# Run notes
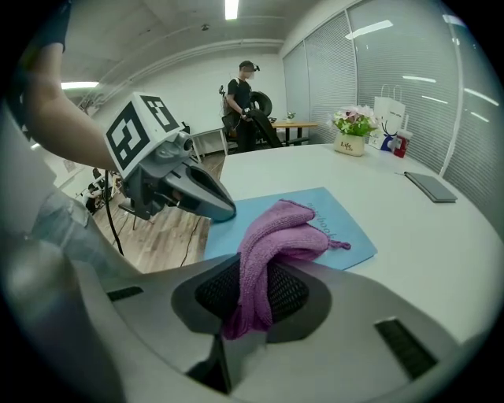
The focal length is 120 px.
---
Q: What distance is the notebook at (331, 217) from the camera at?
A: 0.16 m
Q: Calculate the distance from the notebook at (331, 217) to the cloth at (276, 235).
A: 0.12 m
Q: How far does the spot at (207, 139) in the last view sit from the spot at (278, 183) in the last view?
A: 3.65 m
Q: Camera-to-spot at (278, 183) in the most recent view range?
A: 0.26 m
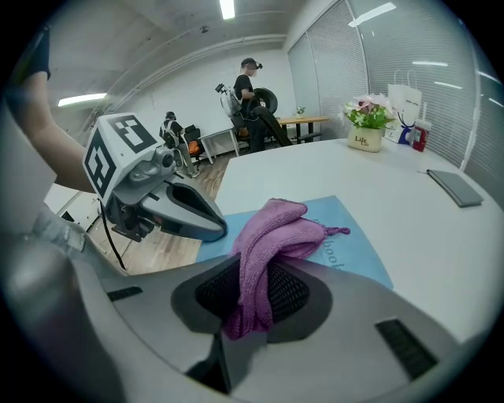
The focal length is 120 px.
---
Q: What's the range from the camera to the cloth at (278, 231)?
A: 0.10 m
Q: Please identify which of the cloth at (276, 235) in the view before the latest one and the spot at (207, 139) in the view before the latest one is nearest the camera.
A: The cloth at (276, 235) in the view before the latest one
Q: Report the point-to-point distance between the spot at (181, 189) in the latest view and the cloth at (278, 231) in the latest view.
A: 0.14 m
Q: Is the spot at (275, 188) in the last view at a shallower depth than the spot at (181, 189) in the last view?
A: No
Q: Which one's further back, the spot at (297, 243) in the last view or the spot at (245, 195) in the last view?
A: The spot at (245, 195) in the last view
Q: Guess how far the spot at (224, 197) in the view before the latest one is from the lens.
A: 0.18 m
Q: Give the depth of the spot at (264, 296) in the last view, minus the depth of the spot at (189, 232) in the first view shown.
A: -1.15 m
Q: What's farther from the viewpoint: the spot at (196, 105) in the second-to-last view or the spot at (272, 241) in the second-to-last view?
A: The spot at (196, 105) in the second-to-last view
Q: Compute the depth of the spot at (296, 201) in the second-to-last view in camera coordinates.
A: 0.20 m
